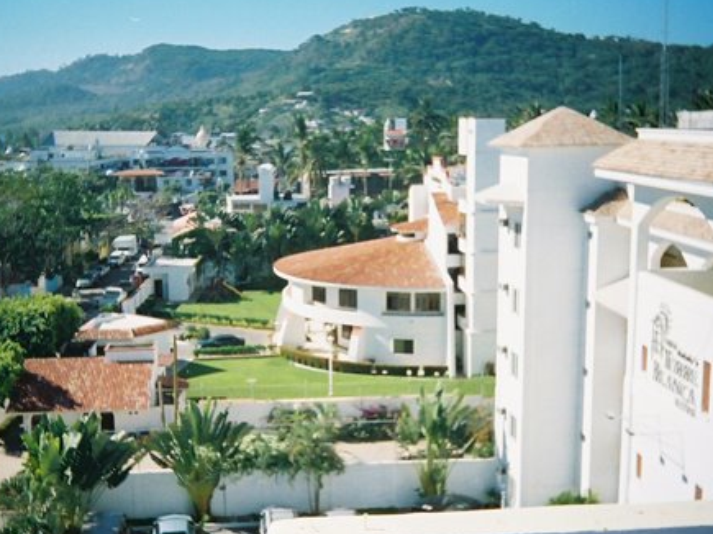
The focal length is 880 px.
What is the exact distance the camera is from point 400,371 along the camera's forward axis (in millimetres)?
43765

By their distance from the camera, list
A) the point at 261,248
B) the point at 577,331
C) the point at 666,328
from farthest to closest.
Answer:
the point at 261,248 → the point at 577,331 → the point at 666,328

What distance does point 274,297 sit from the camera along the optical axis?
6571cm

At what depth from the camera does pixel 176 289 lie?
211 ft

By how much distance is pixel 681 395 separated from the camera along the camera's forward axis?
772 inches

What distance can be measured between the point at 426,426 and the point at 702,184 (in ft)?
48.1

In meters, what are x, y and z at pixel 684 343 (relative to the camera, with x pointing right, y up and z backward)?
(7.07, -1.66, -19.38)

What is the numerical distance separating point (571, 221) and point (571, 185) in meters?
1.07

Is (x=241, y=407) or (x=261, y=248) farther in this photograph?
(x=261, y=248)

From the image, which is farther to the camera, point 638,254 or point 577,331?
point 577,331

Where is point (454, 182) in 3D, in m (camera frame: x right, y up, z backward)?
(5.47, 4.71, -49.74)

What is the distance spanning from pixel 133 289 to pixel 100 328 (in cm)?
1801

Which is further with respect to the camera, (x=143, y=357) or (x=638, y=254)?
(x=143, y=357)

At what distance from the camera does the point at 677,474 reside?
1988cm

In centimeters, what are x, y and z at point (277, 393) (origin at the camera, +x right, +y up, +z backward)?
(-353, -569, -3894)

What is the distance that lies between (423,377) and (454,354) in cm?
193

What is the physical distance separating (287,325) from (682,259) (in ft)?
88.3

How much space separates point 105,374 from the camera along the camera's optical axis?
35646mm

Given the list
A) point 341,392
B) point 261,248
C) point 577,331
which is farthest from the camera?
point 261,248

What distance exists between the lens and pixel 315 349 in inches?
1868

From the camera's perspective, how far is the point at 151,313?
59.1 m

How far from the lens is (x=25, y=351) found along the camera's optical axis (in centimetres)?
4007

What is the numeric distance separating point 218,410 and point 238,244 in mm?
36174
